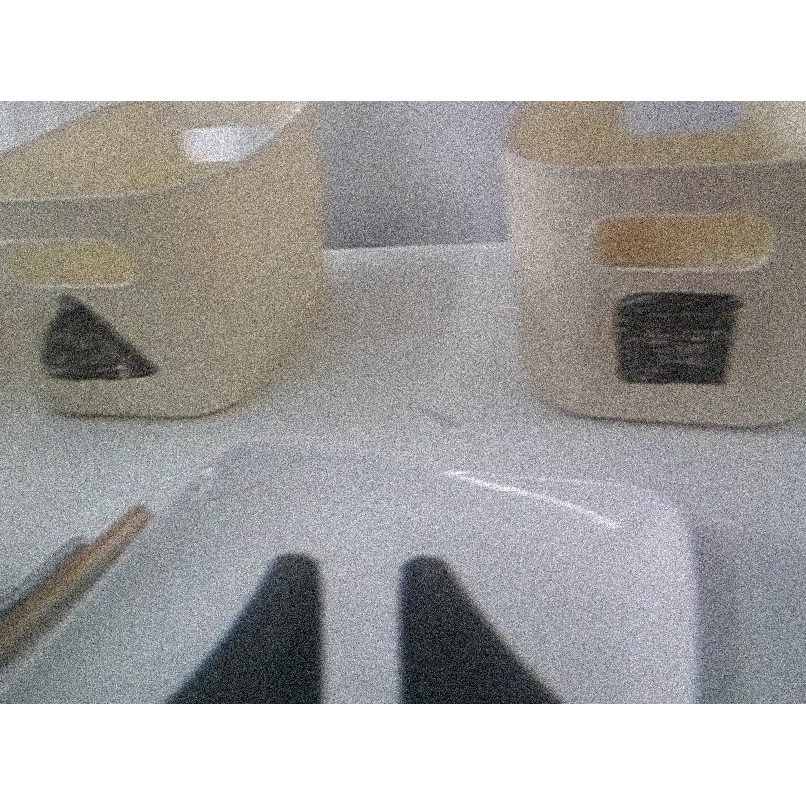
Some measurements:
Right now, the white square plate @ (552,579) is 29.3 cm from the gripper tips.
